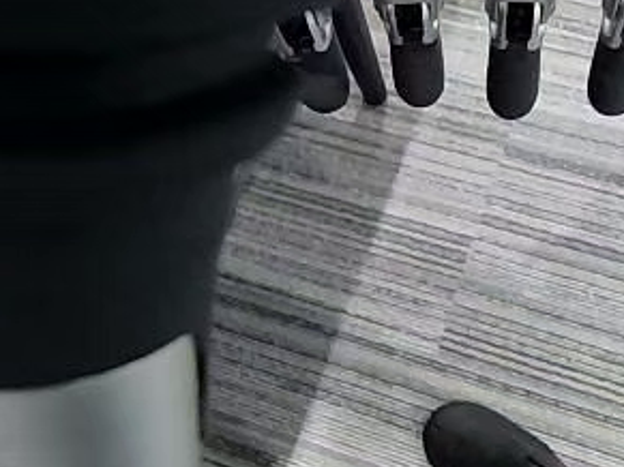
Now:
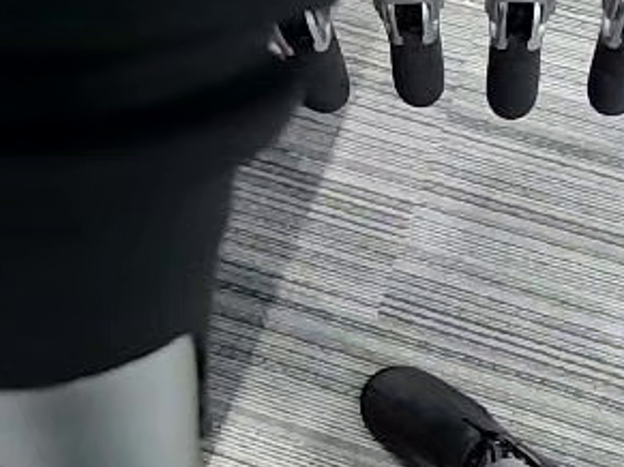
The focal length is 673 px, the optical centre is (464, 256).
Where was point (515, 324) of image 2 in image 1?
[577, 360]
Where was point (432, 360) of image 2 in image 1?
[493, 396]
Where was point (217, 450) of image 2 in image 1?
out of view
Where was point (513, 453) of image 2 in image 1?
out of view
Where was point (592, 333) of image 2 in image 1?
out of view
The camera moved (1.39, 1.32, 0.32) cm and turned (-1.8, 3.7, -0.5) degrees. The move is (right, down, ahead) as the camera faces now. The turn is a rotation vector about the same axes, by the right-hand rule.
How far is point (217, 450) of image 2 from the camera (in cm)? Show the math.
Match in image 1: out of view, so can't triangulate
Depth ≈ 55.7 cm
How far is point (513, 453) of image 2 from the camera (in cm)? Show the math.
Match in image 1: out of view, so can't triangulate
Depth ≈ 50.5 cm
